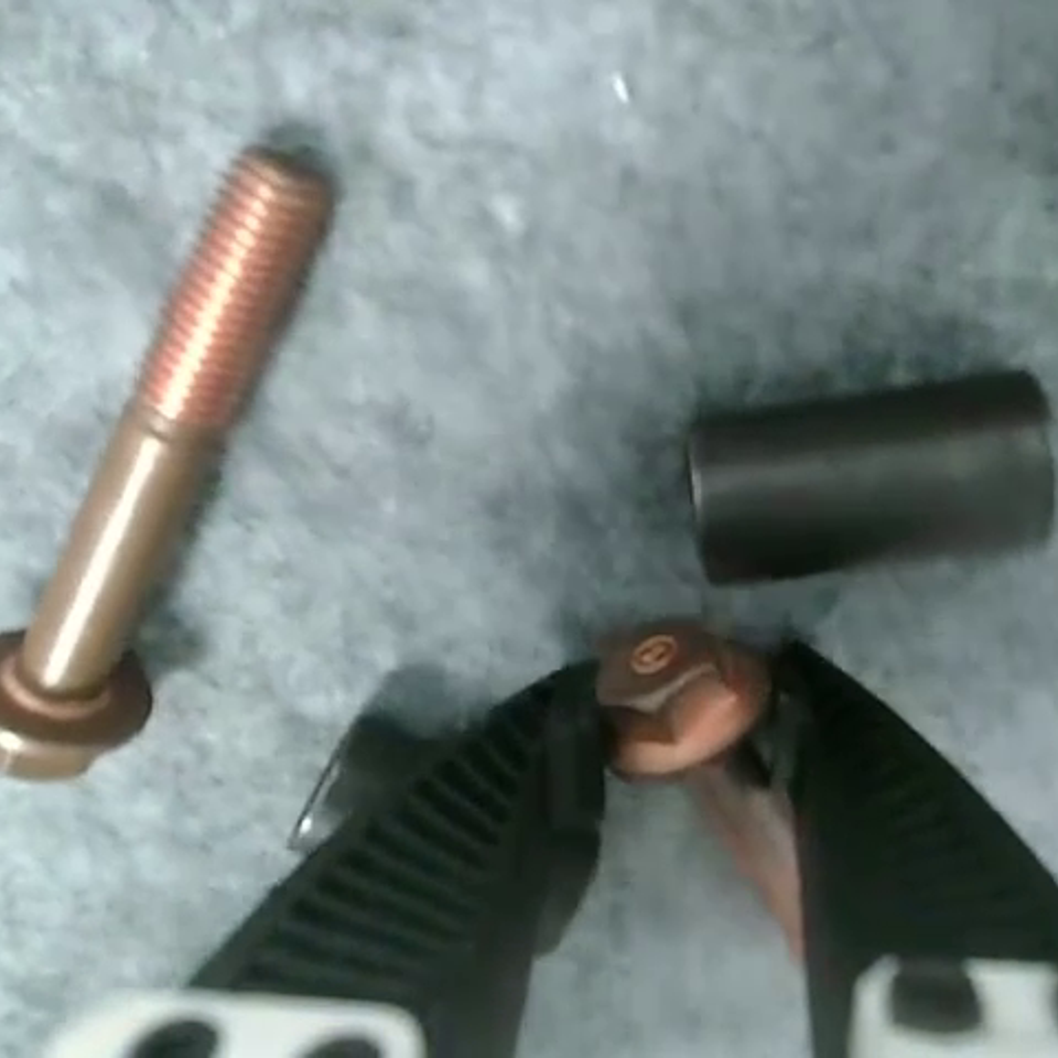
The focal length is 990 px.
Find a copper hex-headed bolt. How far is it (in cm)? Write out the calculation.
Pixel: (56, 693)
Edge pixels: (8, 773), (332, 184)
Size in pixels = sqrt((332 - 8)^2 + (773 - 184)^2) = 672 px
Actual size: about 7.3 cm
Distance from the camera = focal length * actual size / size in pixels = 990 * 7.3 / 672 = 10.8 cm
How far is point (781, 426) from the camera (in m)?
0.095
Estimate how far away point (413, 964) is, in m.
0.081
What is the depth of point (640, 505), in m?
0.112
